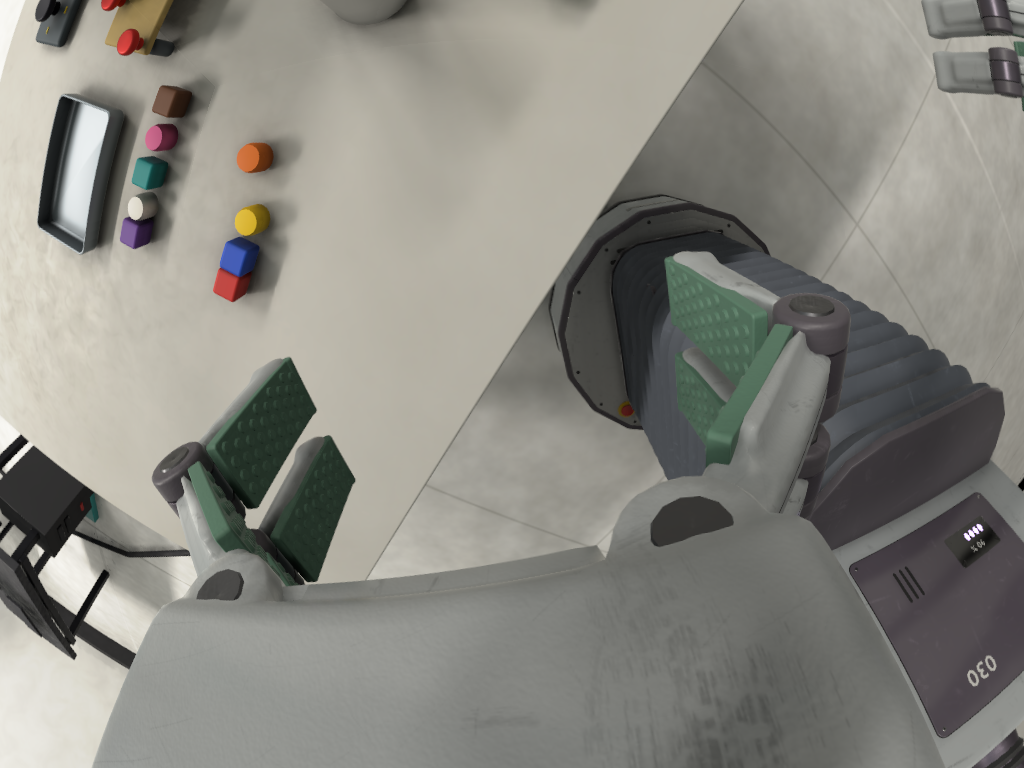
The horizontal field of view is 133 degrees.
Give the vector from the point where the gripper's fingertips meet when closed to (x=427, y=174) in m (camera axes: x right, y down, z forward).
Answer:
(-0.070, -0.190, 0.235)

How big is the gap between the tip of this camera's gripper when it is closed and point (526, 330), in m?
1.131

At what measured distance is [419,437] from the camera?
50.3 centimetres

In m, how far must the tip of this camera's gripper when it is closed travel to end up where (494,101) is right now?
0.322

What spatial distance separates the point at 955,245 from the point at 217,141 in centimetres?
229.6

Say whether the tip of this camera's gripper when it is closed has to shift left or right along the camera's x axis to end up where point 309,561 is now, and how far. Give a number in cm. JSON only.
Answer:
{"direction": "left", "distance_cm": 5.0}

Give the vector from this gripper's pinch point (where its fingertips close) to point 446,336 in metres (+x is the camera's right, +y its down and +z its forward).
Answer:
(-0.060, -0.048, 0.314)

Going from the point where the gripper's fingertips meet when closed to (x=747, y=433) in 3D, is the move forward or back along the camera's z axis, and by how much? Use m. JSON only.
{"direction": "back", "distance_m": 0.080}

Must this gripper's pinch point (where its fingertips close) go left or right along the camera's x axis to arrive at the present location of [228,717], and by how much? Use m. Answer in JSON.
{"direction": "left", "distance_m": 0.019}

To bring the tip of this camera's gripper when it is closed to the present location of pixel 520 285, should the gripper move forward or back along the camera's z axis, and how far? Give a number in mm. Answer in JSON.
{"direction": "forward", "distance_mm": 291}

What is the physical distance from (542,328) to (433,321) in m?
0.835

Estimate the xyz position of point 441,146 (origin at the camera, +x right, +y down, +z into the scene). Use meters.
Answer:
(-0.063, -0.213, 0.352)

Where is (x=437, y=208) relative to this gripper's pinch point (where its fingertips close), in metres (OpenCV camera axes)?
(-0.062, -0.161, 0.251)

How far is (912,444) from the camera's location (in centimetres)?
25.4

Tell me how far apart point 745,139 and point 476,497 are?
4.807 feet

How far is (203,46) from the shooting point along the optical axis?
0.271 metres

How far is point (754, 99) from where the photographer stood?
36.13 inches

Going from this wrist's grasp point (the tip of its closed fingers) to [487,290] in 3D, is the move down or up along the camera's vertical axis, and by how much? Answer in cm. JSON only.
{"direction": "up", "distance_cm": 9.1}

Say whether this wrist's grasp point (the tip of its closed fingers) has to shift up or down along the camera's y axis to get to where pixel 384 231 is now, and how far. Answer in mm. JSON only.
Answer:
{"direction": "up", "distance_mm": 144}

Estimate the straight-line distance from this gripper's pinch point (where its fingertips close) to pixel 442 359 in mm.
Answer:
334
